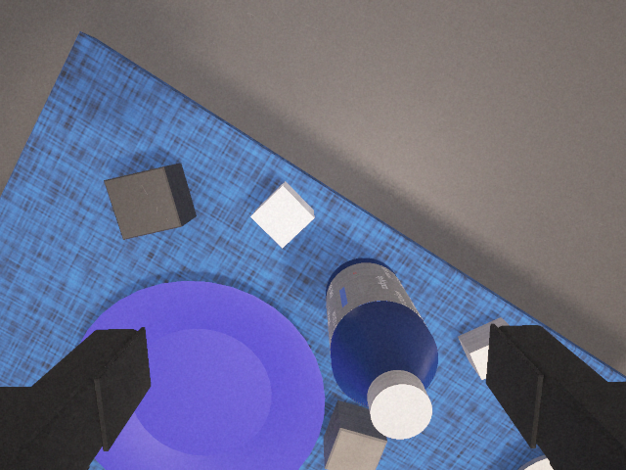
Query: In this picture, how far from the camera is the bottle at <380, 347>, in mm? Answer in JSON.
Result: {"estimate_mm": 237}
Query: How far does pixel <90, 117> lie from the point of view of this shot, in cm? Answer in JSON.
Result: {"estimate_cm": 33.8}
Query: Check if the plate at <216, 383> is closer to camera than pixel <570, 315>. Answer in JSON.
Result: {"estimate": true}
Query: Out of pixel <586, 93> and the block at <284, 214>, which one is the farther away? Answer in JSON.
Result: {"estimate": "pixel <586, 93>"}
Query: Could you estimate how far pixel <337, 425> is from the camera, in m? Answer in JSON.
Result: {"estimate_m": 0.363}
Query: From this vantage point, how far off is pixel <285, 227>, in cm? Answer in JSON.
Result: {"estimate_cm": 32.4}
